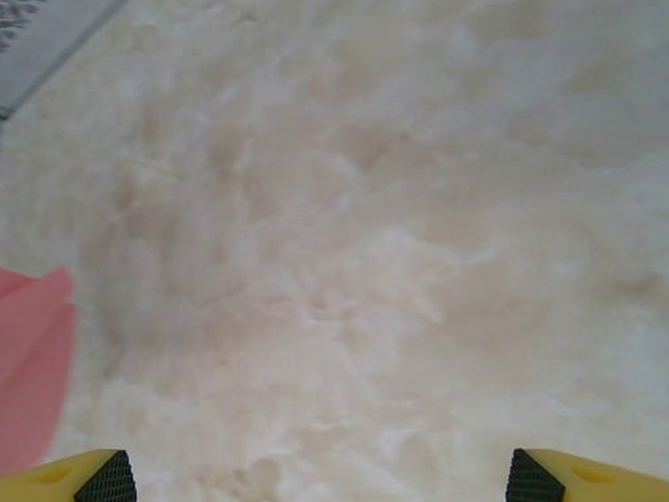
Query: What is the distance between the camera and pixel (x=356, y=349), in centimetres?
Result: 26.5 cm
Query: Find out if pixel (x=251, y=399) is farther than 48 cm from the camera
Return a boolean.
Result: false
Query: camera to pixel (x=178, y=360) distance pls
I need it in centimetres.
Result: 36.0 cm
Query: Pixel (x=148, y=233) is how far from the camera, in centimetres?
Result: 41.4 cm
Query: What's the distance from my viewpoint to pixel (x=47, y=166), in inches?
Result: 22.8 in
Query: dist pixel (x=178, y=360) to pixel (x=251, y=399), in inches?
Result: 3.2 in
